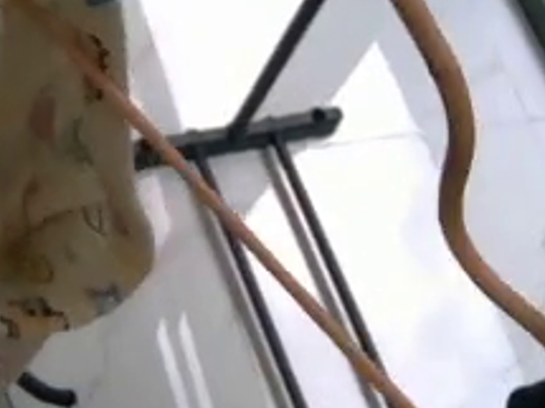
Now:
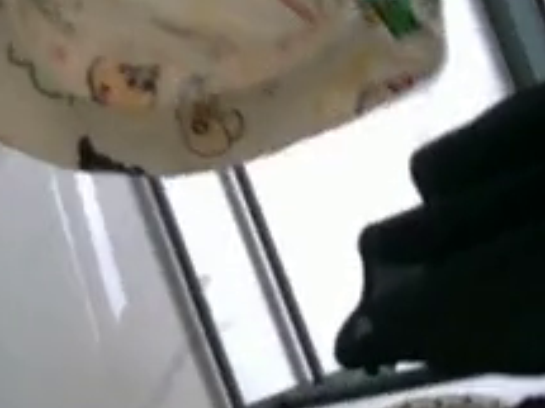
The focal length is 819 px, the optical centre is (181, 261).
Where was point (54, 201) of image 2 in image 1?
[167, 364]
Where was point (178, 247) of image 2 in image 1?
out of view
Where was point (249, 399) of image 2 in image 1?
out of view
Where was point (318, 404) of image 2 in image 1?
out of view
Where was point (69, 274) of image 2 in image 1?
out of view
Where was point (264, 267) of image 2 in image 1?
out of view
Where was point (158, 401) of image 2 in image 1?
out of view
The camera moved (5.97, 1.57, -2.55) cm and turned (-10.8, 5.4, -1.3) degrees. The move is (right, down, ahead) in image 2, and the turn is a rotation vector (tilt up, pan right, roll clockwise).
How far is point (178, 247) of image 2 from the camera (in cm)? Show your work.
Same point in image 1: out of view, so can't triangulate
Estimated depth ≈ 120.5 cm
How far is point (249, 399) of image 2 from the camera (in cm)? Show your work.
Same point in image 1: out of view, so can't triangulate
Estimated depth ≈ 119.7 cm
